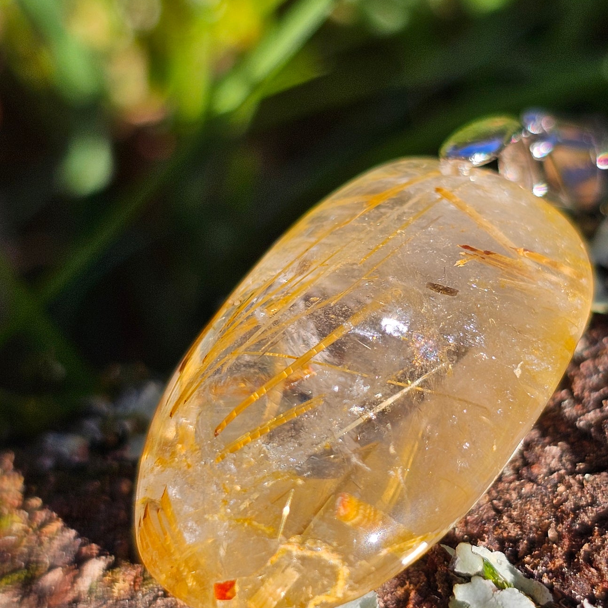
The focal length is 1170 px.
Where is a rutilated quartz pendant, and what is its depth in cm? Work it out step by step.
Location: (359, 390)
Endpoints: (175, 593), (537, 198)
Size in the image = √((537 - 175)² + (593 - 198)²) = 536 px
Actual size ≈ 2.3 cm
Depth = focal length · actual size / size in the image = 1170 · 2.3 / 536 = 5.0 cm
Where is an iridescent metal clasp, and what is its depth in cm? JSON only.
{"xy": [538, 155], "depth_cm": 6.5}
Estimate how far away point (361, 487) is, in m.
0.049
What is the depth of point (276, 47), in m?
0.074
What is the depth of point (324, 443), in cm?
4.9
